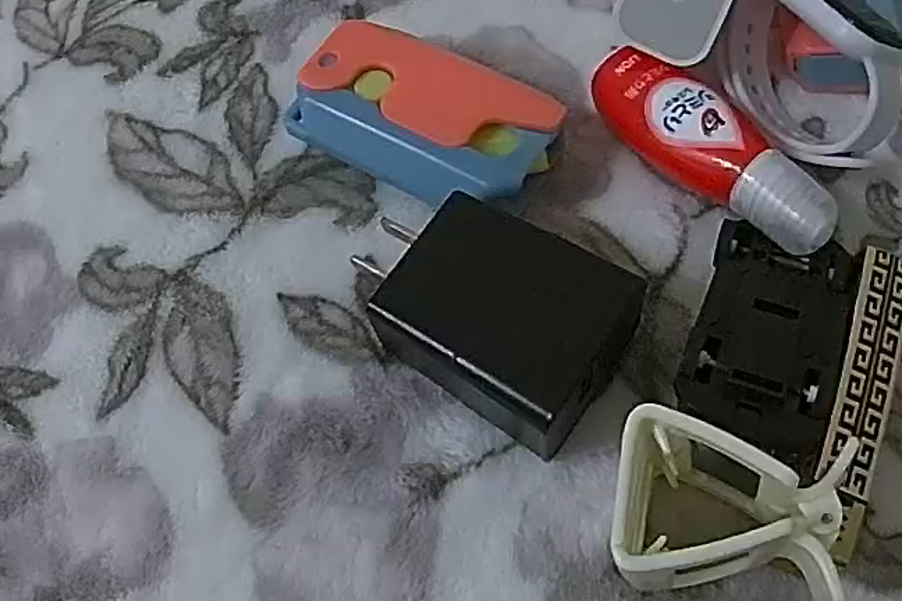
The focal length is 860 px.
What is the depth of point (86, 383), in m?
0.207
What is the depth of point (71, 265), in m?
0.218
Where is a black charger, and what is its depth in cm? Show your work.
Location: (508, 324)
Opposite edges: (444, 390), (550, 231)
Apparent size = sqrt((550 - 444)**2 + (390 - 231)**2) = 191 px
True size ~ 4.1 cm
Distance = focal length * true size / apparent size = 860 * 4.1 / 191 = 18.5 cm
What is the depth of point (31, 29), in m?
0.251
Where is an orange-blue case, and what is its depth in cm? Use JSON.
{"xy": [422, 111], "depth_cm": 20.2}
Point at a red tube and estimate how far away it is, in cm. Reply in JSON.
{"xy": [700, 130], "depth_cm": 19.0}
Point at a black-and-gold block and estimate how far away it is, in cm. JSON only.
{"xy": [805, 345], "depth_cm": 17.2}
